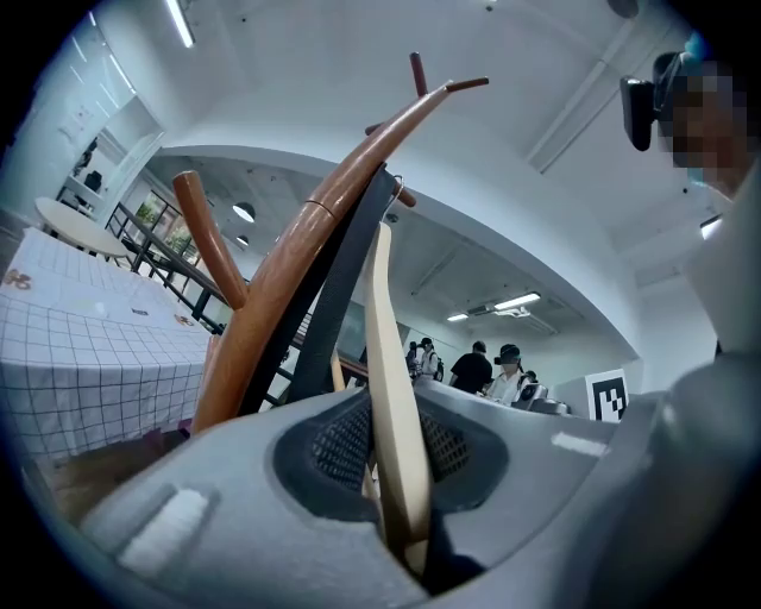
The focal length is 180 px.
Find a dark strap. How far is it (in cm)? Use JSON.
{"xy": [313, 364], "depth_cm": 11.7}
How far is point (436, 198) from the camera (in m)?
1.14
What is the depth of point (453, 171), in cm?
123.6
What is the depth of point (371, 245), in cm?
15.4
